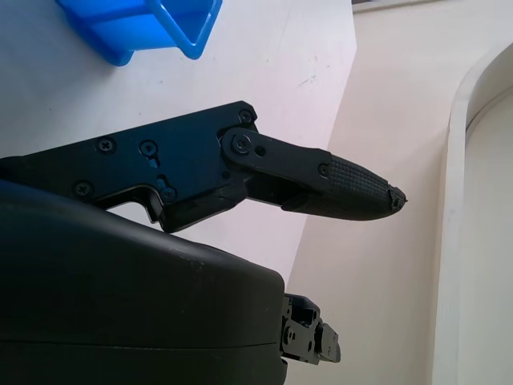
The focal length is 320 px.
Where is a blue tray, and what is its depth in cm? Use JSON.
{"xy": [145, 24], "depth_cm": 17.8}
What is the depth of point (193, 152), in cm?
8.4
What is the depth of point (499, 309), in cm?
54.7
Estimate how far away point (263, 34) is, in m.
0.38
